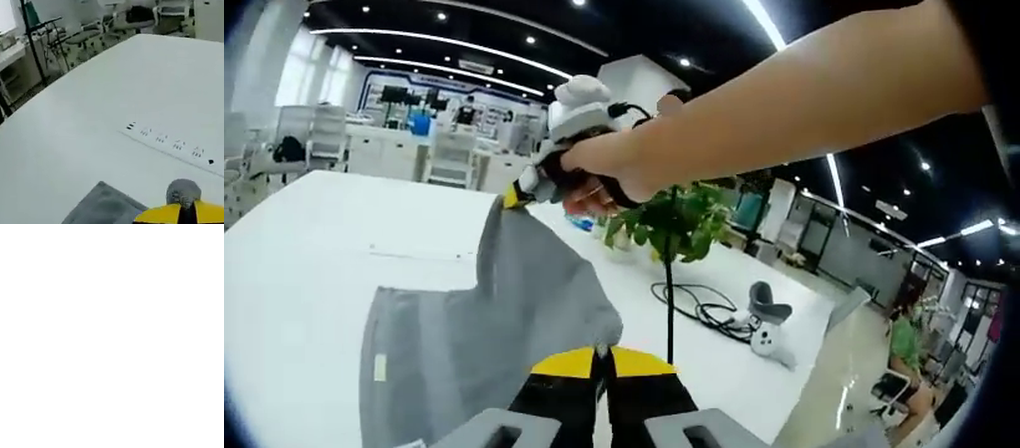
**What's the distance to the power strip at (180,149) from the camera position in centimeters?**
35.6 centimeters.

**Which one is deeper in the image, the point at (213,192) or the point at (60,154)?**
The point at (60,154).

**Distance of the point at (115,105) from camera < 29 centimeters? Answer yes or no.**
No.

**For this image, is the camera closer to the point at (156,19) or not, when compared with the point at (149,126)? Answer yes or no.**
No.

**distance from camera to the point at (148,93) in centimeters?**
54.0 centimeters.

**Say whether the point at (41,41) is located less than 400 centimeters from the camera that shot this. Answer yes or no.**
Yes.

